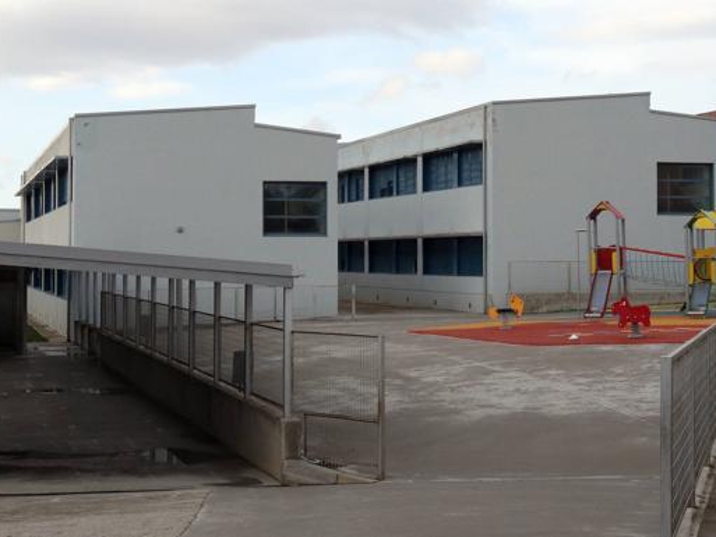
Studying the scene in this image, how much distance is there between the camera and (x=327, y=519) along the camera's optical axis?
11.6 meters

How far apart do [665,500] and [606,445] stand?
7.60 metres

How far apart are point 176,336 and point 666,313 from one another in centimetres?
2411

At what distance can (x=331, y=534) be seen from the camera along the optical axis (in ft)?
35.2

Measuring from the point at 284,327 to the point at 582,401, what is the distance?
6.73 metres

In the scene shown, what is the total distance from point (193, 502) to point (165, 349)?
11.5 m

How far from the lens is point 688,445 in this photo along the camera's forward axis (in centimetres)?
990

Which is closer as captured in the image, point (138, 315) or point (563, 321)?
point (138, 315)

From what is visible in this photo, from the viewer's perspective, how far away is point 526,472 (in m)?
14.5

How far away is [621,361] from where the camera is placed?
24.1 meters

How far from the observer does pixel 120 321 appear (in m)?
31.1

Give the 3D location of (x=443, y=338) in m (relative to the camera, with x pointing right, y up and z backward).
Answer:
(2.33, -1.91, -32.75)

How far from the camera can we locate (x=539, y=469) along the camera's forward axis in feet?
47.9

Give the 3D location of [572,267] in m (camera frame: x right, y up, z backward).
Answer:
(8.34, 0.05, -46.37)

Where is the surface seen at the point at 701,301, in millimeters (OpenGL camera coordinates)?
(11210, -1094, -38993)

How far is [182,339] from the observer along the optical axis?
73.7 ft

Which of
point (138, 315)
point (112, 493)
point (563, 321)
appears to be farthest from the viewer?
point (563, 321)

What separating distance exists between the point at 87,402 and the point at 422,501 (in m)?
12.8

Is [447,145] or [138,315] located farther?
[447,145]

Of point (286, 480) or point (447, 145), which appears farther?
point (447, 145)

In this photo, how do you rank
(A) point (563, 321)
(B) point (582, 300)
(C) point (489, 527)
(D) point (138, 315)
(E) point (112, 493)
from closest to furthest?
(C) point (489, 527)
(E) point (112, 493)
(D) point (138, 315)
(A) point (563, 321)
(B) point (582, 300)

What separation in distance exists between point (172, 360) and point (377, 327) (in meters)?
17.4

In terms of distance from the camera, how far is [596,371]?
2292cm
